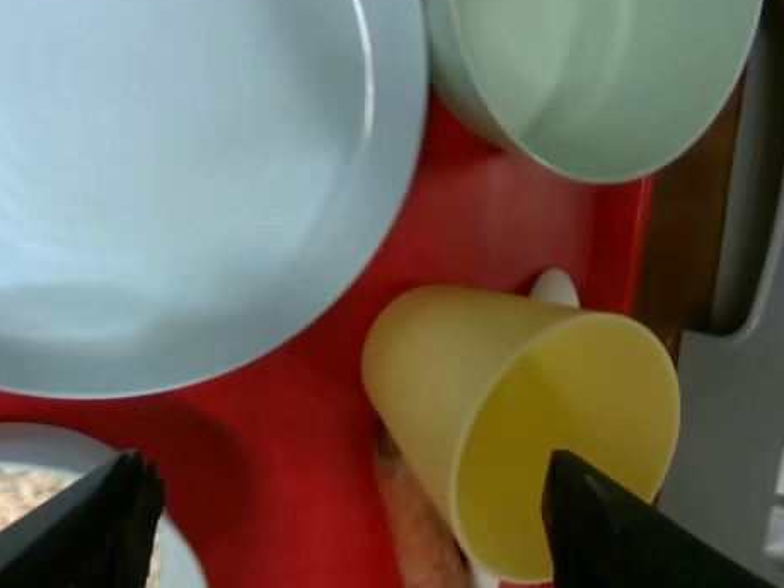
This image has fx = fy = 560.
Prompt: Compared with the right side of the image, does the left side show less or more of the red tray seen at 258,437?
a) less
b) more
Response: b)

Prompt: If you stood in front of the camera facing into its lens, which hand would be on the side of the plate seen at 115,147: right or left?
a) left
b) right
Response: b)

